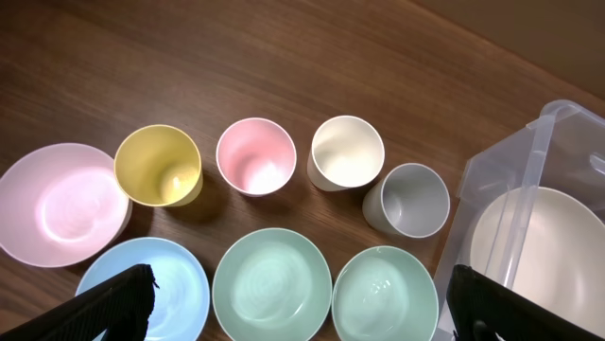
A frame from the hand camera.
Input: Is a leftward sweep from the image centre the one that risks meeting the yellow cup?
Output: yes
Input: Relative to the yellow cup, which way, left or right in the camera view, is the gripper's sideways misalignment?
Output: right
